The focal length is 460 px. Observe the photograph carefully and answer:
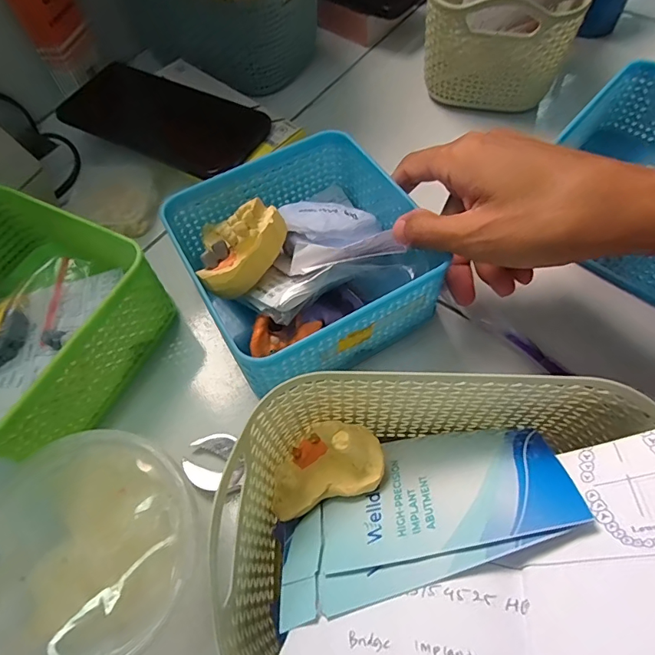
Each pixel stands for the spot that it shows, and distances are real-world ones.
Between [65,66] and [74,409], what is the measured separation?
299 millimetres

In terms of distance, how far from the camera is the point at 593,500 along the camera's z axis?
0.168 m

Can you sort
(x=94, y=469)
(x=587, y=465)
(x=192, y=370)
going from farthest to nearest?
(x=192, y=370) → (x=94, y=469) → (x=587, y=465)

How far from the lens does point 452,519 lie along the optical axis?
0.178 m

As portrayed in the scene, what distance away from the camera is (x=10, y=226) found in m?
0.302

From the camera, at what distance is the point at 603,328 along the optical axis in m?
0.291

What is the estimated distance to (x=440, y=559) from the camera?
0.166 metres

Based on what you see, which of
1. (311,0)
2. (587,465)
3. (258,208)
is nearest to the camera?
(587,465)

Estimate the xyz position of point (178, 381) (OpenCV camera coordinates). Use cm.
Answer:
(-10.1, 3.7, 31.2)

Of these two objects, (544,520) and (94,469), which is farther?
(94,469)

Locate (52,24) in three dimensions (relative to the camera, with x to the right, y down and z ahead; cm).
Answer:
(-21.4, -23.6, 35.8)

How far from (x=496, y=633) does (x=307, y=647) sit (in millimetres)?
62

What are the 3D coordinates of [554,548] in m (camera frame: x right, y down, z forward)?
(0.079, 0.077, 0.161)

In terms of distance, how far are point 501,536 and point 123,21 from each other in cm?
49.8

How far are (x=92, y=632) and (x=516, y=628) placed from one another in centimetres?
16.9

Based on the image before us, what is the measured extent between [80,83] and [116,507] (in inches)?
14.22

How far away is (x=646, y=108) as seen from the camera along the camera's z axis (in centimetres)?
33.7

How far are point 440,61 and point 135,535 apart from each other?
1.271ft

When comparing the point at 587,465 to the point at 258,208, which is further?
the point at 258,208

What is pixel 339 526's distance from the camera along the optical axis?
0.195m

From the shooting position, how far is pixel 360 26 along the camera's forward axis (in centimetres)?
43.0

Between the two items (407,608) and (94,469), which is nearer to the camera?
(407,608)

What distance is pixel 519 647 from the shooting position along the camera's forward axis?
13.9cm
